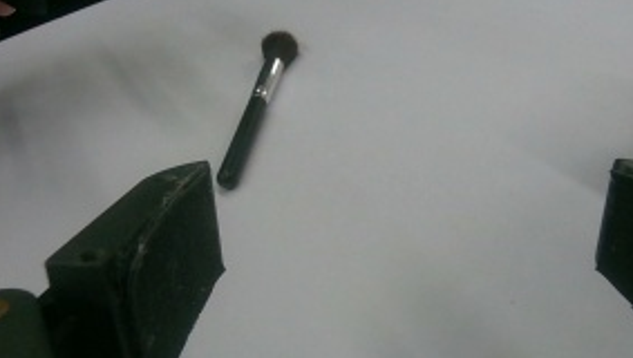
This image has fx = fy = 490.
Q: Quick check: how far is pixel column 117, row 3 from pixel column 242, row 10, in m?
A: Between pixel column 117, row 3 and pixel column 242, row 10, the distance is 0.162 m.
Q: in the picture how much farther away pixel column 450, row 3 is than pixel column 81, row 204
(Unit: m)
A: Behind pixel column 81, row 204, at a greater camera distance, sits pixel column 450, row 3, by 0.082 m.
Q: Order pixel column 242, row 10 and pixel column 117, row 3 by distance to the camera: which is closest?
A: Between pixel column 117, row 3 and pixel column 242, row 10, the nearer to the camera turns out to be pixel column 242, row 10.
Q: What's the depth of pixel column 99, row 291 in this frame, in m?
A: Seen from the camera, pixel column 99, row 291 lies at a depth of 0.069 m.
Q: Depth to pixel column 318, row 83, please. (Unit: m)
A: The range from the camera to pixel column 318, row 83 is 0.337 m.
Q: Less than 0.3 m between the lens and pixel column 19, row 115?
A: nope
